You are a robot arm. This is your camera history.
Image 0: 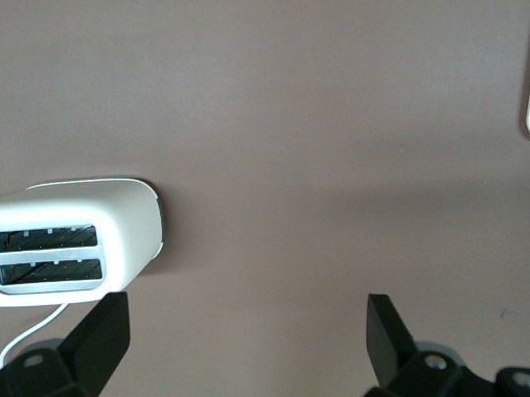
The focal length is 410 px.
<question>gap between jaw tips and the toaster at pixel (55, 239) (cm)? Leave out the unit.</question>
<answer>43.7</answer>
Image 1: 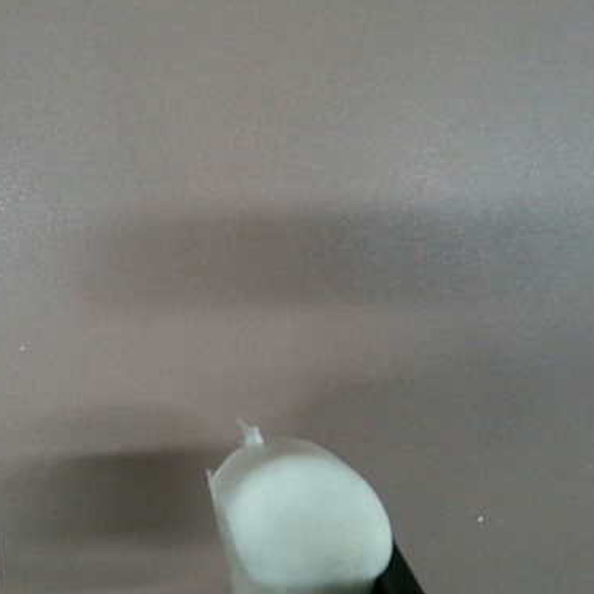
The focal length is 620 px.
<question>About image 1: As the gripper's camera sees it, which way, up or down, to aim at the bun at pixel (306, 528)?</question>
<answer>up</answer>
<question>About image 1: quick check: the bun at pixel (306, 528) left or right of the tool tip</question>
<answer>right</answer>
